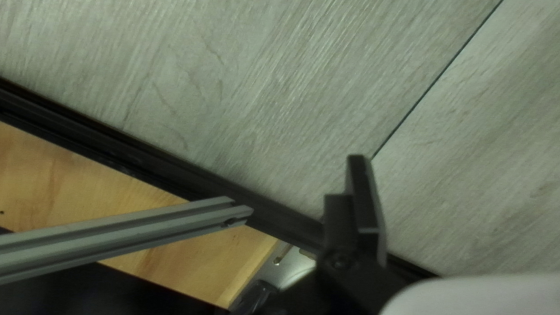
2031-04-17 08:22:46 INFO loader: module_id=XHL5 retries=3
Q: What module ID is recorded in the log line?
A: XHL5
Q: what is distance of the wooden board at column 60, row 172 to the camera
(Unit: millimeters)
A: Looks like 391 mm.
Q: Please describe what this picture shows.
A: The picture shows a close view of greyish wood-grain panels bordered by a dark strip, with a grooved metal bar, a yellowish wooden surface and a black gripper-like part in the lower portion.
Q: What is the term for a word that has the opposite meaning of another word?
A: An antonym
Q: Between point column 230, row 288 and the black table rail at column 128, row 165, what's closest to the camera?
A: Closer: the black table rail at column 128, row 165
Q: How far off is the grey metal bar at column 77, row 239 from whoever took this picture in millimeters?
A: Approximately 279 mm.
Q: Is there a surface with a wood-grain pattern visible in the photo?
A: Yes, a surface with a wood-grain pattern is visible.
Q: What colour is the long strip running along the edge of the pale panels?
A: The long strip is black.
